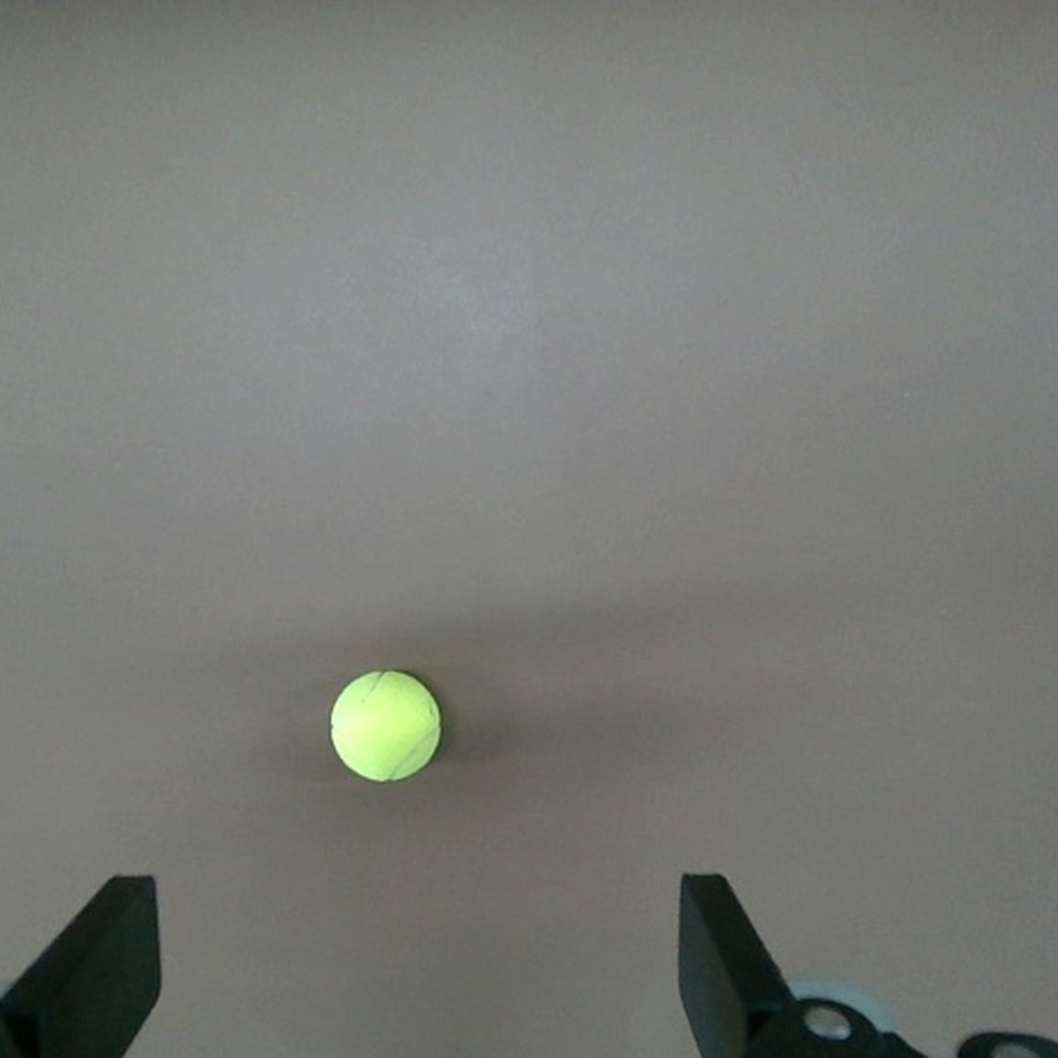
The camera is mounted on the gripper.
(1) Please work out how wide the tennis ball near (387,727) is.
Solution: About 0.065 metres.
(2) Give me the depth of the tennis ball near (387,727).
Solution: About 0.510 metres.
